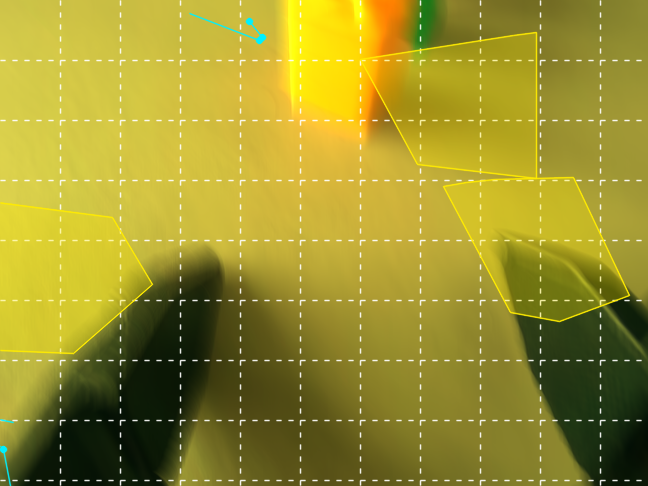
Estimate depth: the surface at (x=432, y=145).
~13.3 centimetres.
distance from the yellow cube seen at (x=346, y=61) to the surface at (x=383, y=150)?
~3.0 centimetres.
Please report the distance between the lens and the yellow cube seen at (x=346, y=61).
~11.8 centimetres.
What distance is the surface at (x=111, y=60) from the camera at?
~15.2 centimetres.
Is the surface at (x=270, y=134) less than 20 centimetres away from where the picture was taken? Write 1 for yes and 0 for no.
1
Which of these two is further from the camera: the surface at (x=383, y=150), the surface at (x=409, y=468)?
The surface at (x=383, y=150).
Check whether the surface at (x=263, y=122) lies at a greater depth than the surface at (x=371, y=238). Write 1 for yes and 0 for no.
1
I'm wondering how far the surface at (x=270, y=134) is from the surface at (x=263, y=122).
~0.6 centimetres.
